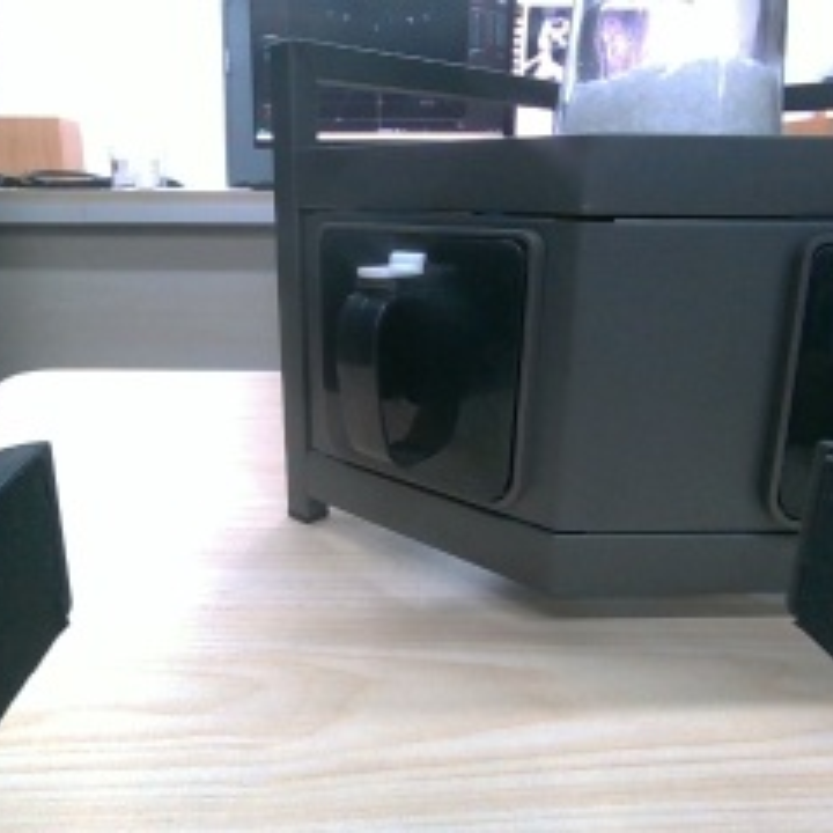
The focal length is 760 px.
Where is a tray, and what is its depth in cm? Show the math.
Location: (661, 386)
Opposite edges: (639, 595), (696, 136)
Size in the image = sqrt((696 - 639)**2 + (595 - 136)**2) = 463 px
Real size ~ 13.0 cm
Distance from the camera = focal length * real size / size in the image = 760 * 13.0 / 463 = 21.3 cm
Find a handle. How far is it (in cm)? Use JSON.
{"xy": [404, 366], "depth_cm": 23.1}
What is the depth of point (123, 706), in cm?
20.4
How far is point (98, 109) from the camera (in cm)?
407.3
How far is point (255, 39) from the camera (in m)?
1.79
